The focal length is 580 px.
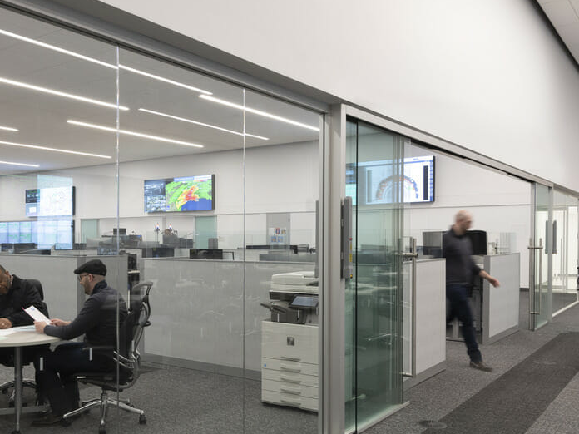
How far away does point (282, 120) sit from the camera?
3.71m

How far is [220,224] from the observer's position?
10.2ft

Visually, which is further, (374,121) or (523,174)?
(523,174)

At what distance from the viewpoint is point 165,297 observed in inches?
110

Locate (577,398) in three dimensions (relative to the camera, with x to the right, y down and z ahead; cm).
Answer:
(258, 167, 562)

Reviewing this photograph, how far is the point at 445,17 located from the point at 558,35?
547 centimetres

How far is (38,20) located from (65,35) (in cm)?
14

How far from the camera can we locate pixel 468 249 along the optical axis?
689 centimetres

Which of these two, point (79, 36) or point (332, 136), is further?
point (332, 136)

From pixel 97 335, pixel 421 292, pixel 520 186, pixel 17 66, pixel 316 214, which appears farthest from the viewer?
pixel 520 186

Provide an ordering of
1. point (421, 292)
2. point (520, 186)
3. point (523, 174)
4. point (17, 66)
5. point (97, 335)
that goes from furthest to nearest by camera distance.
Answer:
point (520, 186) → point (523, 174) → point (421, 292) → point (97, 335) → point (17, 66)

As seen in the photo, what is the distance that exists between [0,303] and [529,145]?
827cm

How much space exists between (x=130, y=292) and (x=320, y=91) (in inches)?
71.4

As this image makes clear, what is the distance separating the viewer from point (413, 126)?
16.3 ft

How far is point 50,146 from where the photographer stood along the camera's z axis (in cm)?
230

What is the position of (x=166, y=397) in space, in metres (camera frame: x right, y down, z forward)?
(-0.62, 0.91, 2.79)

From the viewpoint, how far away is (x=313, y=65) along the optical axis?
357cm

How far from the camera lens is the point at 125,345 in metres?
2.55

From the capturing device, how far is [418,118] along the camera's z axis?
198 inches

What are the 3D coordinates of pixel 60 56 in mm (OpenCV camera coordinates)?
(-945, -660, 2283)

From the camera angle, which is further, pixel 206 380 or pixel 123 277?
pixel 206 380

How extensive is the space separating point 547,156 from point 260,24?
814cm

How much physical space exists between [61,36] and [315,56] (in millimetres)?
1708
